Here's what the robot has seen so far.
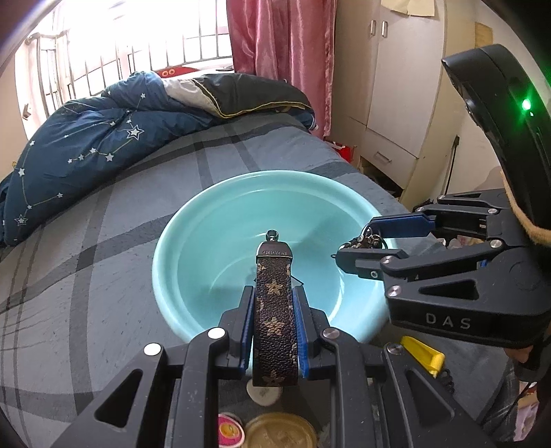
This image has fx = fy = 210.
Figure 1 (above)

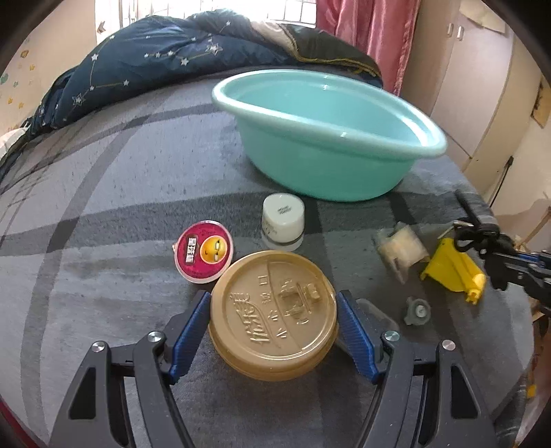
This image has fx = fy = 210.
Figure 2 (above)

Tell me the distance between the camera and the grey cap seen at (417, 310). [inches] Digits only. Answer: 5.1
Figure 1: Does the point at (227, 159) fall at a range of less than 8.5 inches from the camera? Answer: No
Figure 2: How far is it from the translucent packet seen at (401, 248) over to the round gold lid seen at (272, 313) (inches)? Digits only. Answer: 4.8
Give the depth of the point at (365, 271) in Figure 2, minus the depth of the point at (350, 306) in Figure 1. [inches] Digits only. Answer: -2.6
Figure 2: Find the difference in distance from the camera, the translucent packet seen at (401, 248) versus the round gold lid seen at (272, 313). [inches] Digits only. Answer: 1.8
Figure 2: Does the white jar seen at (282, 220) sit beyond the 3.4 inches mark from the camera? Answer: Yes
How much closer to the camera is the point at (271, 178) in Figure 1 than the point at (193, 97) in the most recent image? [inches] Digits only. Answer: 3.7
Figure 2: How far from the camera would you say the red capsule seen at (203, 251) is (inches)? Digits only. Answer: 5.7
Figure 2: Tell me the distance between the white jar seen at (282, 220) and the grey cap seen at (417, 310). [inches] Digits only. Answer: 5.0
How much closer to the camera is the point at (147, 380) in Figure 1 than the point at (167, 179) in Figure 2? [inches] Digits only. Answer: 6.8
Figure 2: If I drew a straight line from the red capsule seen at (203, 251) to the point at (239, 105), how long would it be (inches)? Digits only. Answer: 4.4
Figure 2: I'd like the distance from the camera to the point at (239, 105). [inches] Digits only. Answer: 5.4
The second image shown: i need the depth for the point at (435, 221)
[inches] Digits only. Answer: 7.8
